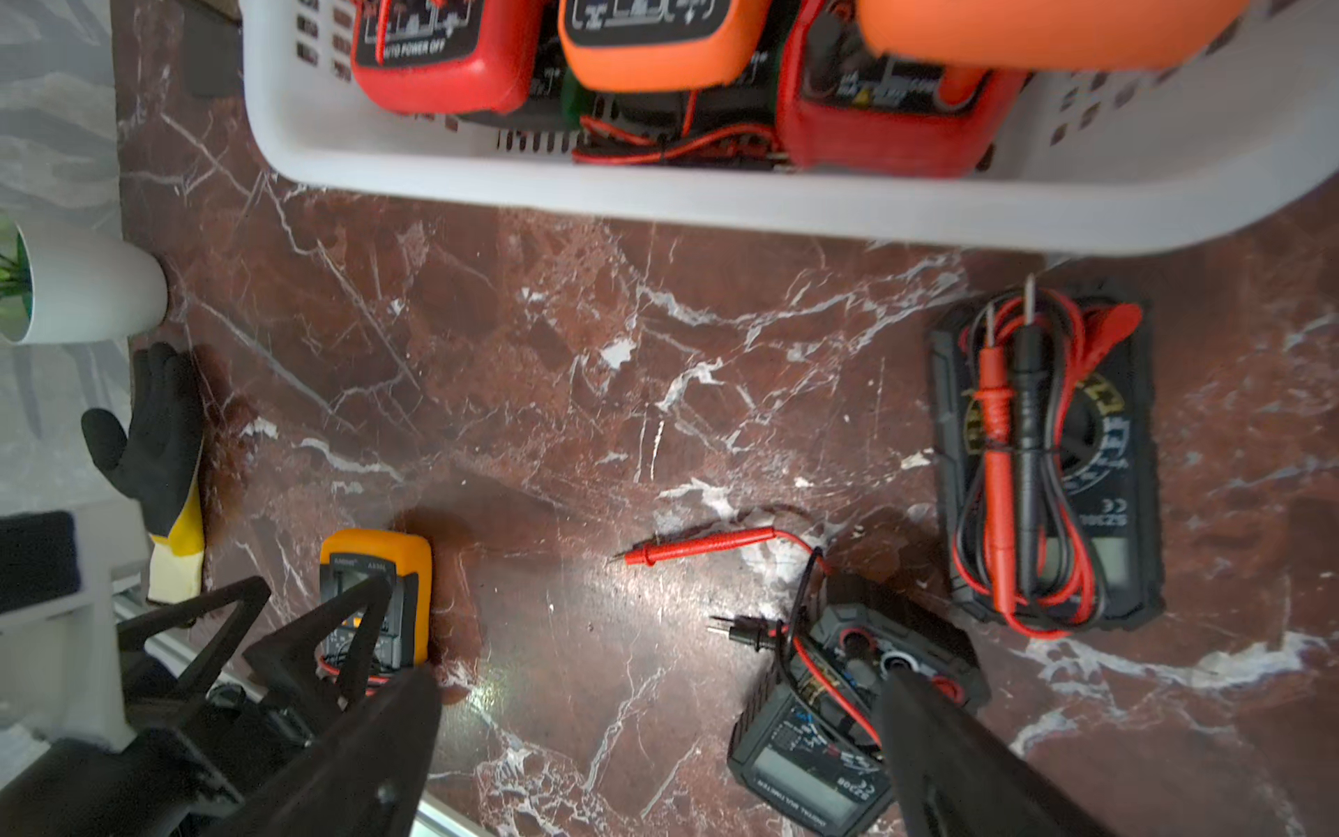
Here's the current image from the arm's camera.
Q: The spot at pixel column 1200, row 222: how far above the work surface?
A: about 10.5 centimeters
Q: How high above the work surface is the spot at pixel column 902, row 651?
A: about 4.8 centimeters
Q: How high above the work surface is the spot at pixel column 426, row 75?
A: about 8.6 centimeters
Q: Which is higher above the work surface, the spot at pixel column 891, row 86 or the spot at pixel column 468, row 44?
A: the spot at pixel column 468, row 44
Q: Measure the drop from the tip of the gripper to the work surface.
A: about 15.8 centimeters
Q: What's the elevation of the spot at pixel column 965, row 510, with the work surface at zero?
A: about 3.7 centimeters
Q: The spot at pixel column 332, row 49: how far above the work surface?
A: about 8.0 centimeters
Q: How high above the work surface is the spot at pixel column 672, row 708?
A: about 0.0 centimeters
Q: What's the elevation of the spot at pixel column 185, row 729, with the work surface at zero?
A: about 15.3 centimeters
